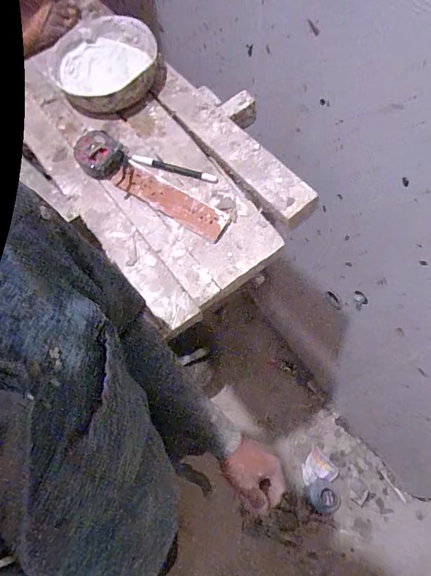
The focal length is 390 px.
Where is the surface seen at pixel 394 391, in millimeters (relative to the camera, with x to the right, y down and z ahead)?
(480, 275, 1051)

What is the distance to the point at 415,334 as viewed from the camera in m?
0.815

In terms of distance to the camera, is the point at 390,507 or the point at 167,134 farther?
the point at 390,507

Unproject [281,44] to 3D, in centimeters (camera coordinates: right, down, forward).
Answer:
(11.7, -43.1, 69.8)

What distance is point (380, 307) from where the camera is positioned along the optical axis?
2.845 ft

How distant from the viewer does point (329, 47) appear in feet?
1.992

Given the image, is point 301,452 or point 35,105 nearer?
point 35,105

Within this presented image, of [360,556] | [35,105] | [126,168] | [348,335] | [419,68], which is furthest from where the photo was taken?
[360,556]

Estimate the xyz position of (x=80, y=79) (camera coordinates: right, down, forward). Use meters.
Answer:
(-0.237, -0.365, 0.691)

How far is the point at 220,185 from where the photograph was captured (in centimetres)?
61.6

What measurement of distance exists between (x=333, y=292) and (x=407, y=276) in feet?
0.885

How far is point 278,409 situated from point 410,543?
566 millimetres

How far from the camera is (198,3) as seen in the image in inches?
32.89

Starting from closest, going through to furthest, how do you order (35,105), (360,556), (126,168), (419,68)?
1. (419,68)
2. (126,168)
3. (35,105)
4. (360,556)

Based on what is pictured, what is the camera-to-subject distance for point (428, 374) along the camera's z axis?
86.6 centimetres

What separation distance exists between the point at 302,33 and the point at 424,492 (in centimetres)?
129.6

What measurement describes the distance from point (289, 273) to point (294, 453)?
709 mm

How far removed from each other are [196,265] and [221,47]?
1.865ft

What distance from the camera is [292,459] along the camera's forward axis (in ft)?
4.568

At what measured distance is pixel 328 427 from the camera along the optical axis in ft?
4.917

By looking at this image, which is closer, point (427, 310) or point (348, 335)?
point (427, 310)

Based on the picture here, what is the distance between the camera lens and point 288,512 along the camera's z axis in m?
1.348

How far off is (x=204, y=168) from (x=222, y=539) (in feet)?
4.231
